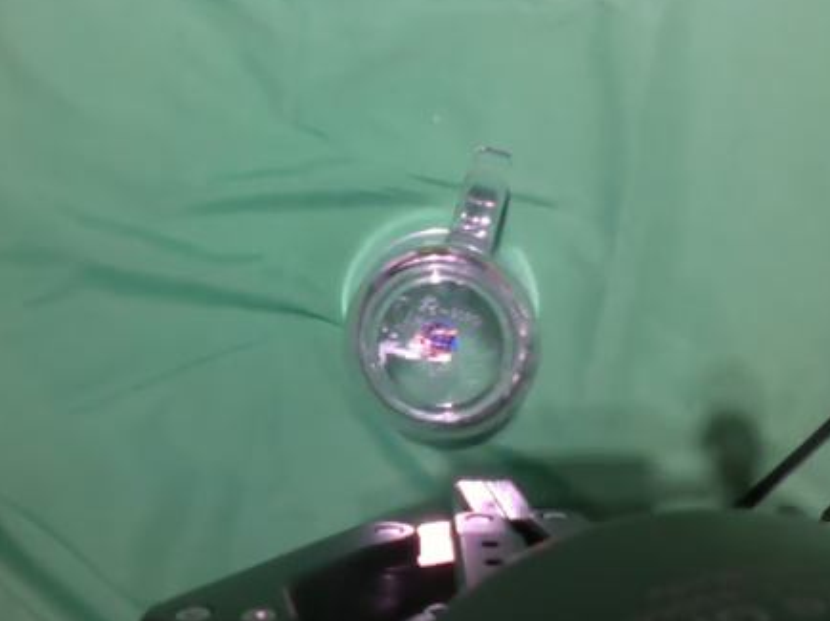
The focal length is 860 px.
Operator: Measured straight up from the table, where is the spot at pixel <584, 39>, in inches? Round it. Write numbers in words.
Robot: Zero inches
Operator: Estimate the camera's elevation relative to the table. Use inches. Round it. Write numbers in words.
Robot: Seventeen inches
